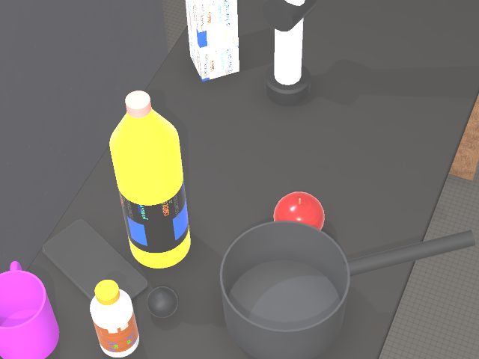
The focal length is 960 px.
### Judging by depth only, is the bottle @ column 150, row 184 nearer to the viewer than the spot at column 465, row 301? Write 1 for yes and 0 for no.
1

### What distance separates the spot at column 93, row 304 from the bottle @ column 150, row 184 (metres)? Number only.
0.17

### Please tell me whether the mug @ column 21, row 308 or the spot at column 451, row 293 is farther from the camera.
spot at column 451, row 293

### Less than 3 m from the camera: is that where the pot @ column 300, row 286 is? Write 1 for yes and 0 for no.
1

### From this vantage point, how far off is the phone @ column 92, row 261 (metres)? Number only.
1.38

